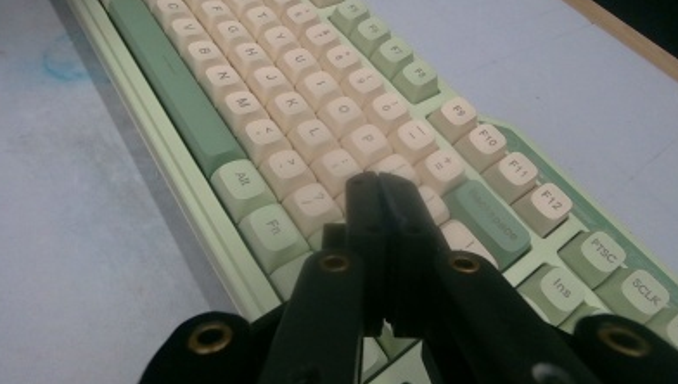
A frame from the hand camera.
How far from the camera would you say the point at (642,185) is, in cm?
It's roughly 22.9 cm from the lens.
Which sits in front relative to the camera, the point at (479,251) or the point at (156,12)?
That would be the point at (479,251).
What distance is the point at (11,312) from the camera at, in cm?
Depth: 13.1 cm.
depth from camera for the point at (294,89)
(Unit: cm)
18.2 cm from the camera.
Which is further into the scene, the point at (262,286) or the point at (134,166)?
Looks like the point at (134,166).
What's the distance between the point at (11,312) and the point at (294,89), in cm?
Approximately 13.9 cm.
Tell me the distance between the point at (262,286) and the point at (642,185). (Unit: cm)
I get 24.1 cm.
